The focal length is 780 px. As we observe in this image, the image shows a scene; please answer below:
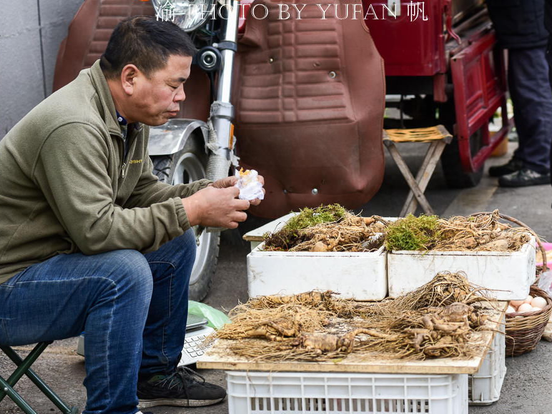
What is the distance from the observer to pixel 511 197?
19.7 ft

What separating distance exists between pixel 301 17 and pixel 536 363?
223 centimetres

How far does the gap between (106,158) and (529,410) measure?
5.94 ft

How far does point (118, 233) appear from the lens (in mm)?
2424

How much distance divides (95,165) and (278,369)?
32.8 inches

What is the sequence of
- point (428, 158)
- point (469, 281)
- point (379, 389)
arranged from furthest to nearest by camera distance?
point (428, 158)
point (469, 281)
point (379, 389)

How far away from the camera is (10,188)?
8.14 feet

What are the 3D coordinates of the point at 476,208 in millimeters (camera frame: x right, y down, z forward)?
(1480, 14, 5765)

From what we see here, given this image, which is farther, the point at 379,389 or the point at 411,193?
the point at 411,193

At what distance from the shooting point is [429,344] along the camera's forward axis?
2360mm

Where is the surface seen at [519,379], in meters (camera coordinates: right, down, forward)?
(1.01, 0.71, 3.22)

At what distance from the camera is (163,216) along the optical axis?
8.15ft

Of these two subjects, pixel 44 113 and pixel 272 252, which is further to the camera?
pixel 272 252

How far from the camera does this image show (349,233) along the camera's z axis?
3.14 m

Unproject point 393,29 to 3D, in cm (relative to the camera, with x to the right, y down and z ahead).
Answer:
(74, -112, 492)

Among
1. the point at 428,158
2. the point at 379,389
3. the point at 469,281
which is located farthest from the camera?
the point at 428,158

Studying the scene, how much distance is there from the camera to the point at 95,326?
2422 mm

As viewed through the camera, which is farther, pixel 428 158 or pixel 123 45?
pixel 428 158

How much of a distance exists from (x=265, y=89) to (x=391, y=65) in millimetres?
1035

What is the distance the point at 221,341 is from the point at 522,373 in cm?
141

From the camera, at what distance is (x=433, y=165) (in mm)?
5102

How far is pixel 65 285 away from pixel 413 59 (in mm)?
3161

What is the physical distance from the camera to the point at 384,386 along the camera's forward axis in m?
2.36
